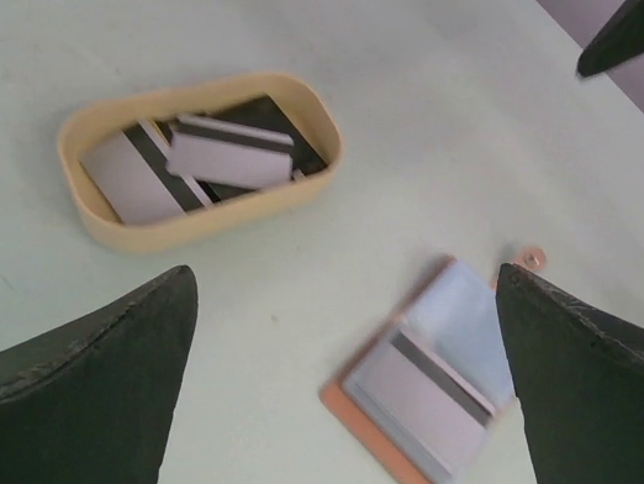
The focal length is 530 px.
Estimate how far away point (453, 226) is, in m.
0.45
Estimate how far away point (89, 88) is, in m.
0.40
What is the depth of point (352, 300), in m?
0.39
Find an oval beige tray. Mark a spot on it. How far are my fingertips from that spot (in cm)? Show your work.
Where the fingertips would meet: pixel (346, 276), depth: about 14.9 cm
Oval beige tray: pixel (96, 121), depth: about 35.9 cm
Forward = object depth - fingertip depth = 35.9 - 14.9 = 21.0 cm
Right of the fingertips: about -17.2 cm
Down from the fingertips: about -8.0 cm
Straight-line distance = sqrt(forward^2 + right^2 + down^2) = sqrt(21.0^2 + (-17.2)^2 + (-8.0)^2) = 28.3 cm
